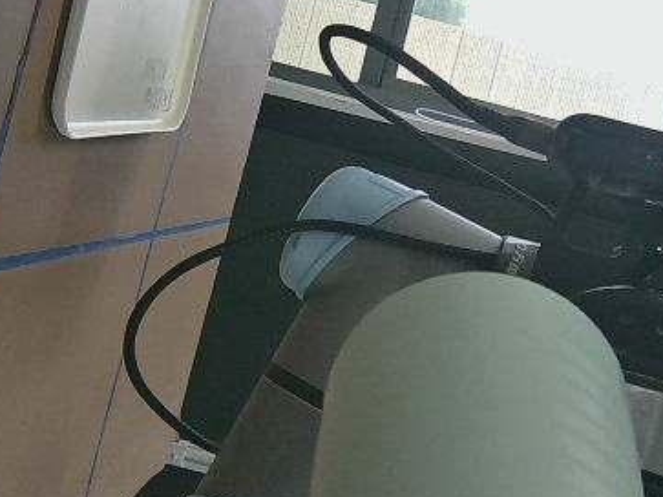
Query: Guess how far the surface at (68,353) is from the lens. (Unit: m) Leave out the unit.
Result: 0.830
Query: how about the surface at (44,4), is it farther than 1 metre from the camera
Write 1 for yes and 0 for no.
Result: 0
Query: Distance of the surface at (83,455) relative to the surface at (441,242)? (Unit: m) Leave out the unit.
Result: 0.678
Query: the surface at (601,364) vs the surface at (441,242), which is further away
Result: surface at (441,242)
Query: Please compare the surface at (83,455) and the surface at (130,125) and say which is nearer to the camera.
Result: surface at (130,125)
